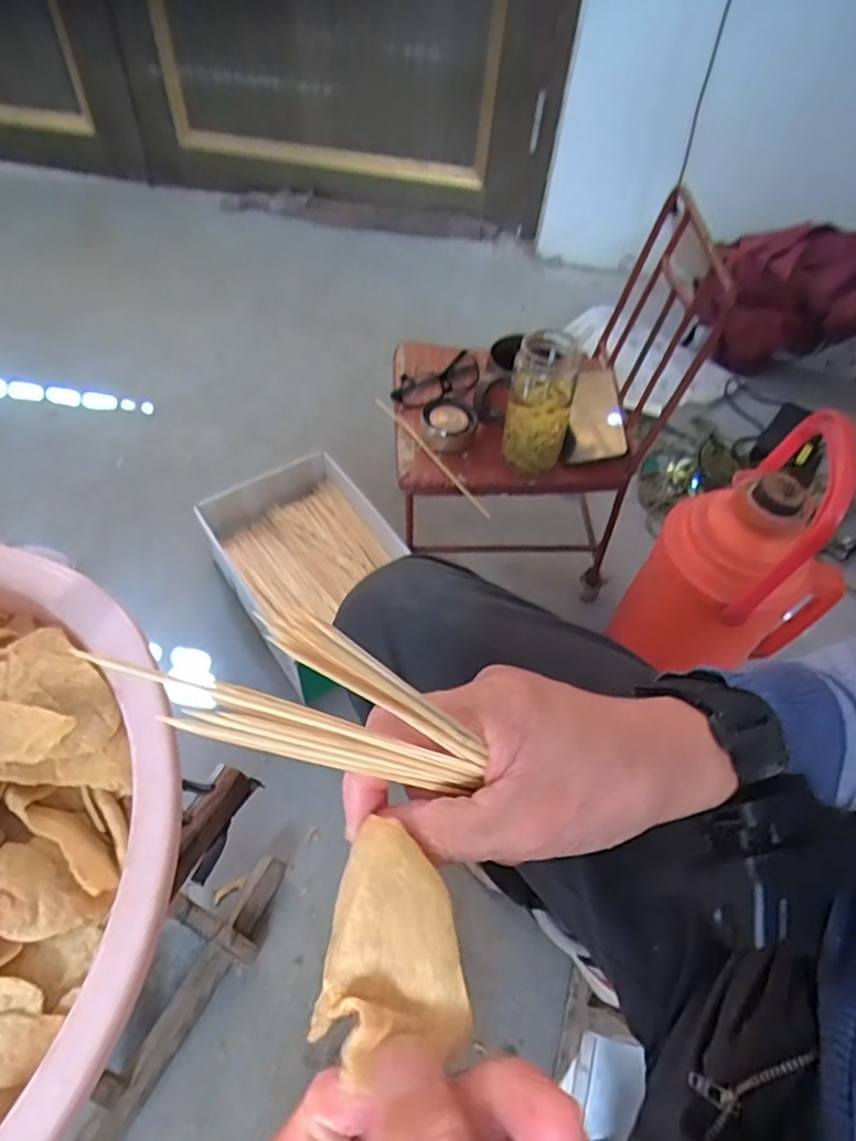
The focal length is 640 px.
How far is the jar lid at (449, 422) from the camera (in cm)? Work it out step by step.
Endpoints: (446, 397), (446, 453)
True size ≈ 6.7 cm
Size in pixels = 453 - 397 = 56 px
Distance from the camera = focal length * true size / size in pixels = 640 * 6.7 / 56 = 76.6 cm
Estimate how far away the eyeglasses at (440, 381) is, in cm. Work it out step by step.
Endpoints: (392, 401), (479, 365)
True size ≈ 11.9 cm
Size in pixels = sqrt((479 - 392)^2 + (401 - 365)^2) = 94 px
Distance from the camera = focal length * true size / size in pixels = 640 * 11.9 / 94 = 81.0 cm
